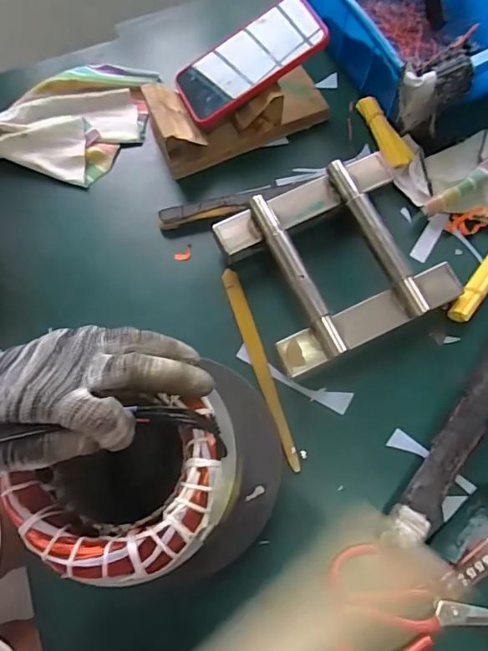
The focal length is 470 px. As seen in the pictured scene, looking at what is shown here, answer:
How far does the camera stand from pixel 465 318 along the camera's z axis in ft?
1.560

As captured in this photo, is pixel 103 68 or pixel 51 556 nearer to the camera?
pixel 51 556

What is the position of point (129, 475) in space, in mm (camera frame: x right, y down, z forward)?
(-108, 141, 445)

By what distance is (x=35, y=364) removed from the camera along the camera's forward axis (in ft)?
0.915

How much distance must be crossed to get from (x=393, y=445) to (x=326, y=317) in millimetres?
136

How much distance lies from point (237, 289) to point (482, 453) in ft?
0.937

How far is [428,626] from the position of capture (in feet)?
1.280

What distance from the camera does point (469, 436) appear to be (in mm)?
428

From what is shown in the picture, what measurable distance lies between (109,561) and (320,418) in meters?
0.250

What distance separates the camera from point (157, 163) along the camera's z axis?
573mm

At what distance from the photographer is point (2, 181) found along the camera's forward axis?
1.839 feet

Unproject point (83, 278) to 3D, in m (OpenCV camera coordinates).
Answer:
(-0.178, -0.053, 0.527)

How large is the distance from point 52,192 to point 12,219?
55 millimetres

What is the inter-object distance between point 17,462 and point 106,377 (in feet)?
0.219

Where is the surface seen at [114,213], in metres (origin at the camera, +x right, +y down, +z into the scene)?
(-0.149, -0.129, 0.547)

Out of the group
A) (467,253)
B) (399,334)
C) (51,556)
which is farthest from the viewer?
(467,253)

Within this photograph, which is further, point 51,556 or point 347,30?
point 347,30

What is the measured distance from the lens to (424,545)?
41.3 cm

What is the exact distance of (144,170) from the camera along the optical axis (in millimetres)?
572

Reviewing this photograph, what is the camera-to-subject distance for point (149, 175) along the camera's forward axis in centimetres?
56.9

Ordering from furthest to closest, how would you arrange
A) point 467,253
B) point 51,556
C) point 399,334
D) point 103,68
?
1. point 103,68
2. point 467,253
3. point 399,334
4. point 51,556

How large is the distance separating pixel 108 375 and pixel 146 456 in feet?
0.669

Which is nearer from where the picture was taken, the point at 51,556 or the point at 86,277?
the point at 51,556
